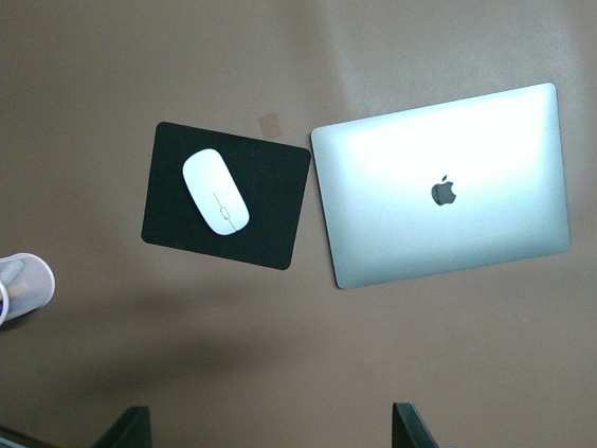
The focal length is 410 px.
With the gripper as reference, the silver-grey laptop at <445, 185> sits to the right.
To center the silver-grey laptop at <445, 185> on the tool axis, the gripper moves 0.193 m to the right and 0.123 m up.
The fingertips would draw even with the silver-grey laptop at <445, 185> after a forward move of 0.365 m.
